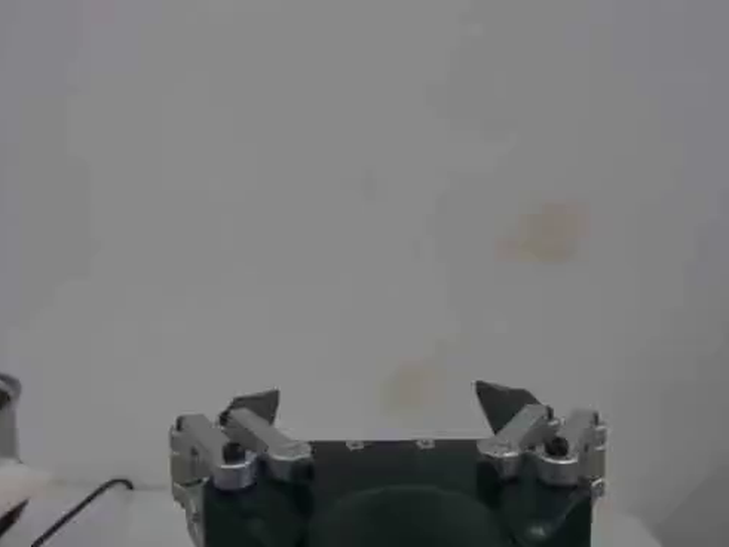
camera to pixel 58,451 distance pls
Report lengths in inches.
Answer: ~24.6 inches
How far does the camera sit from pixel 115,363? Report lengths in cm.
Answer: ~61.0 centimeters
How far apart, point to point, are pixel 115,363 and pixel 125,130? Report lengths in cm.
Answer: ~29.1 centimeters
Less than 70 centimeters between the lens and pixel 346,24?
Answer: Yes
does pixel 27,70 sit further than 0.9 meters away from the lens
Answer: No
